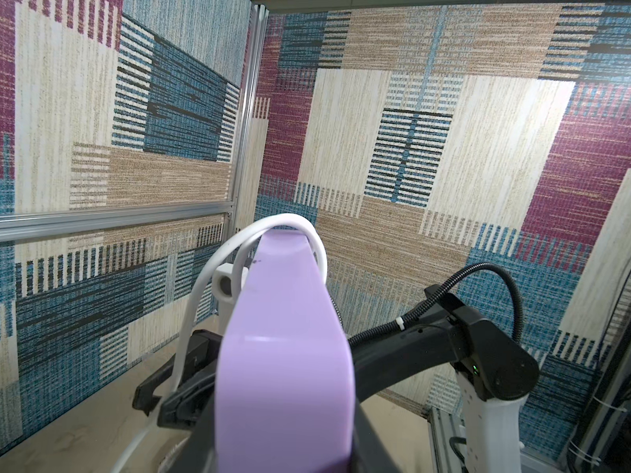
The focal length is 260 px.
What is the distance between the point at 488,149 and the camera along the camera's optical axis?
0.664 meters

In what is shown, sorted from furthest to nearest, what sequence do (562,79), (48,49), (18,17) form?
(562,79) > (48,49) > (18,17)

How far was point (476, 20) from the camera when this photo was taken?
24.71 inches

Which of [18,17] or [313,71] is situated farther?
[313,71]

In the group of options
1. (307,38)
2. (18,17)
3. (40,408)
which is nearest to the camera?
(18,17)

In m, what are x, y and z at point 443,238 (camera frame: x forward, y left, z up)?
(0.719, -0.317, -0.003)

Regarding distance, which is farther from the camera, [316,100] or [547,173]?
[316,100]

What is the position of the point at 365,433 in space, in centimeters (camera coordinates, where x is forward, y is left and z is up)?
(7.9, -1.4, -5.3)

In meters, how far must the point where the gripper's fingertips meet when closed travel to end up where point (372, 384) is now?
0.307

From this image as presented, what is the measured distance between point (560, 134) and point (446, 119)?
22.1cm

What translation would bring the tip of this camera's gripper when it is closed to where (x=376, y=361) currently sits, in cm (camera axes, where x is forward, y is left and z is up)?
(26.0, -8.6, -10.2)

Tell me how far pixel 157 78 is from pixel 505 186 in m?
0.806

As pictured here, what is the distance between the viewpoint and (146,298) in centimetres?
63.1

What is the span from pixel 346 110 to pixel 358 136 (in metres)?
0.075

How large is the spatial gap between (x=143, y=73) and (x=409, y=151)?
62.6 cm

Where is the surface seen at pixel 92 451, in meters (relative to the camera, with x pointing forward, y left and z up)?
(0.429, 0.394, -0.357)

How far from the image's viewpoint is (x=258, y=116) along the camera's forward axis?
81.6 cm

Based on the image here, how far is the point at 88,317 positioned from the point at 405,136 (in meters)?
0.826

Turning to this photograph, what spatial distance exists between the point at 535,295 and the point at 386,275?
0.330 meters

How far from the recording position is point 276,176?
82.5cm

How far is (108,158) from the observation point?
45.7 centimetres

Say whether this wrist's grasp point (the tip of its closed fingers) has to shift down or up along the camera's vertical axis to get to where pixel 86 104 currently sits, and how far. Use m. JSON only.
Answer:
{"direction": "up", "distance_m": 0.256}

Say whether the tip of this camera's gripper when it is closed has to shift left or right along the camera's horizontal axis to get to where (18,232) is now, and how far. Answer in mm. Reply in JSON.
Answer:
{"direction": "left", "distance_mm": 426}

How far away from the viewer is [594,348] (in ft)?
2.273

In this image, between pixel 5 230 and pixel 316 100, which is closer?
pixel 5 230

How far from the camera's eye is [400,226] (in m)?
0.741

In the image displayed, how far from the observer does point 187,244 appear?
0.732m
